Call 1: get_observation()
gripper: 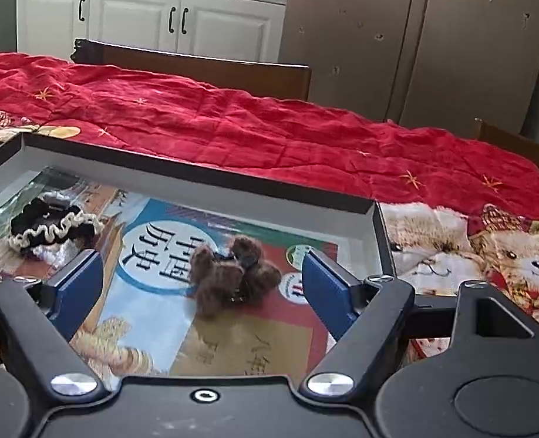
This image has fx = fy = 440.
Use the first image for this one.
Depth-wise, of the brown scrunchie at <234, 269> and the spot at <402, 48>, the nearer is the brown scrunchie at <234, 269>.
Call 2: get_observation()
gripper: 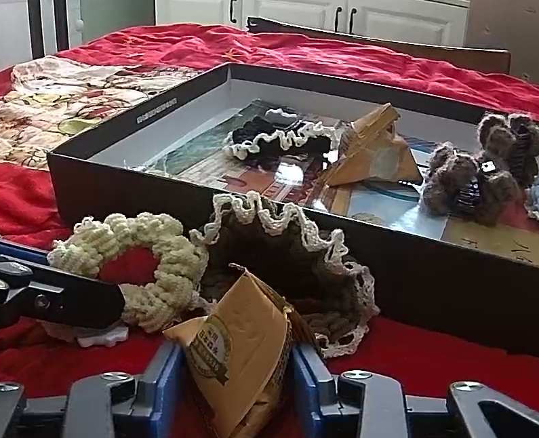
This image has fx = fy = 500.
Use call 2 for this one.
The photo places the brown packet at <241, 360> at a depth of 13 cm.
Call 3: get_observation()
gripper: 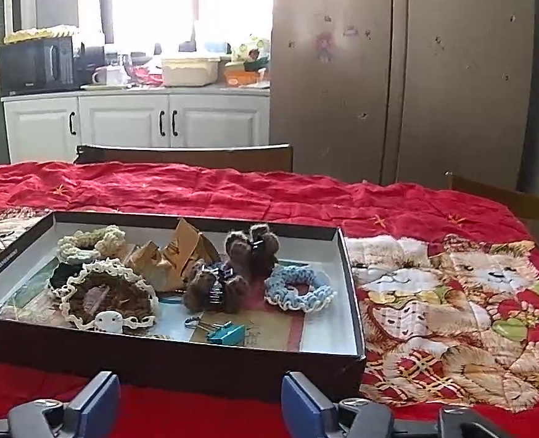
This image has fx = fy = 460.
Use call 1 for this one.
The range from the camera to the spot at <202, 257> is 27 cm.
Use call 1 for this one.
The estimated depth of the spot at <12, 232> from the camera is 27 cm.
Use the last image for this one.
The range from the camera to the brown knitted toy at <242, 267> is 40 cm.
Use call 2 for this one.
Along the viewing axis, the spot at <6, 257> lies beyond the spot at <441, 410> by 7 cm.
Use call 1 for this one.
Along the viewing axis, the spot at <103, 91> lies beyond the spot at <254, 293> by 27 cm.
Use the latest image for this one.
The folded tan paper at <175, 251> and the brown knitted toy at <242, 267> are 7 cm apart.
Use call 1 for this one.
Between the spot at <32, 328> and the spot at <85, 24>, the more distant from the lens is the spot at <85, 24>.
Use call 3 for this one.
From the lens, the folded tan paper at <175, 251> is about 42 cm away.
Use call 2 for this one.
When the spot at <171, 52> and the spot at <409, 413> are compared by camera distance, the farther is the spot at <171, 52>.
